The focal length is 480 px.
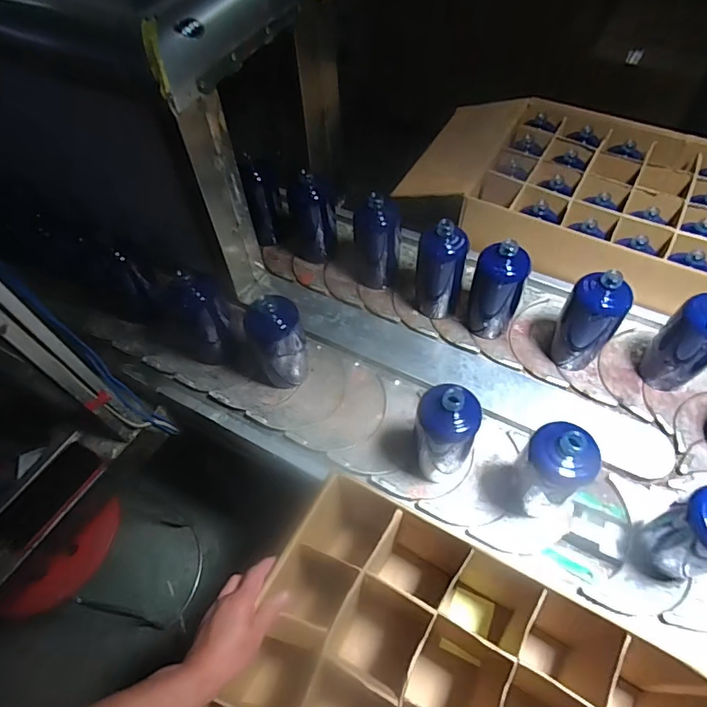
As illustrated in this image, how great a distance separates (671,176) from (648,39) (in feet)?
3.424

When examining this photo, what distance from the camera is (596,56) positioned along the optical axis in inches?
66.90

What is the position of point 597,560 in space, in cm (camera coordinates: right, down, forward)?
(32.8, 27.7, 63.9)

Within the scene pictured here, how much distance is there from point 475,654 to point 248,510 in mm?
906

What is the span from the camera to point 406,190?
38.21 inches

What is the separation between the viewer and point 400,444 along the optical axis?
735mm

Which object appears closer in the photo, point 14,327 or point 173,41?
point 14,327

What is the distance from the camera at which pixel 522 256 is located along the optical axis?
723mm

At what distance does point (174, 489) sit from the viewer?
1.331m

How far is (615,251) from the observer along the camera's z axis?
2.732 ft

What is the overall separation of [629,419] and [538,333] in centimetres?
20.4

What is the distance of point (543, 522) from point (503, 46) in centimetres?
188.0

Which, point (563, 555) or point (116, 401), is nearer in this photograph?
point (563, 555)

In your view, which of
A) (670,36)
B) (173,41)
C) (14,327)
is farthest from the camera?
(670,36)

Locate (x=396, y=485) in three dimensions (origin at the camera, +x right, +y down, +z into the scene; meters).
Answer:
(0.062, 0.193, 0.698)

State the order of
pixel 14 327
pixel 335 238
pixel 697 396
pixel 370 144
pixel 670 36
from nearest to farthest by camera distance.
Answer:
pixel 14 327 < pixel 697 396 < pixel 335 238 < pixel 670 36 < pixel 370 144

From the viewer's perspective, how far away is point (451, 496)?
27.09 inches

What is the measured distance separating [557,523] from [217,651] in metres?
0.469

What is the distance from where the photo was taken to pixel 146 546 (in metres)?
1.258

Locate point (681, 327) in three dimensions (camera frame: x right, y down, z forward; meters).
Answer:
(0.480, -0.037, 0.698)

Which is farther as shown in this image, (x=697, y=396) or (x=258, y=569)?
(x=697, y=396)

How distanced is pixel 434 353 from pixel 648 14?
1.557 meters

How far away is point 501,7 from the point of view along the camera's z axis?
178.5 cm
